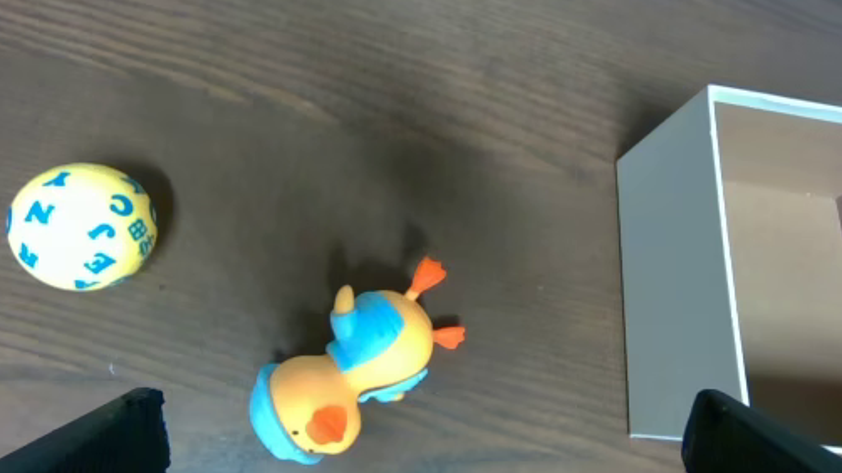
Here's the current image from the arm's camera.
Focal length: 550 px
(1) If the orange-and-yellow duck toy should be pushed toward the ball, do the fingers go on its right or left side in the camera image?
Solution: right
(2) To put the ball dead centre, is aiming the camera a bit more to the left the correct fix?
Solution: yes
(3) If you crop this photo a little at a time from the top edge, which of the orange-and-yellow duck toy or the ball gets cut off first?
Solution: the ball
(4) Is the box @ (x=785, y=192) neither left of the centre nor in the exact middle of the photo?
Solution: yes
